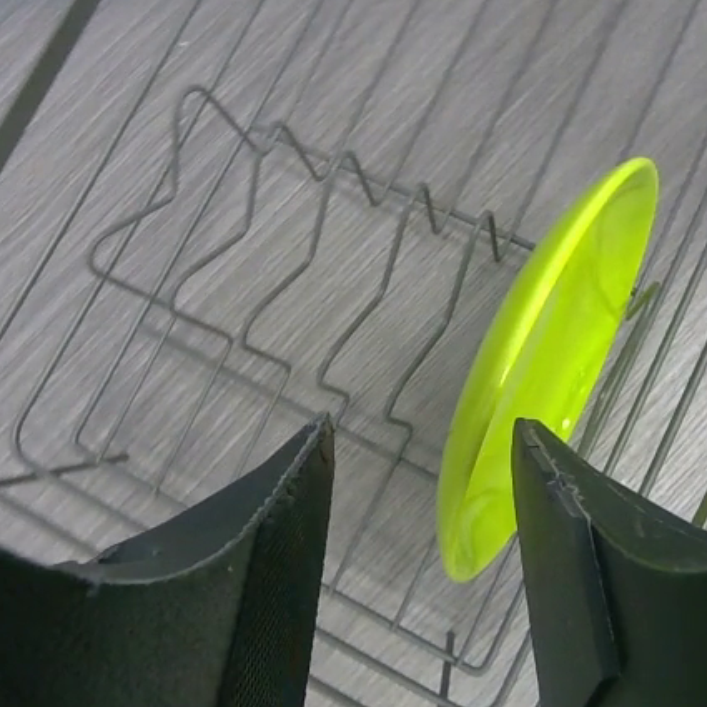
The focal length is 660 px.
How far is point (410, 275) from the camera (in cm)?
31.2
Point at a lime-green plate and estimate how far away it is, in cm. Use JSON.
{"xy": [548, 365], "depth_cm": 23.3}
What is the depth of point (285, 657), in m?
0.093
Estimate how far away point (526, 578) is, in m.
0.126
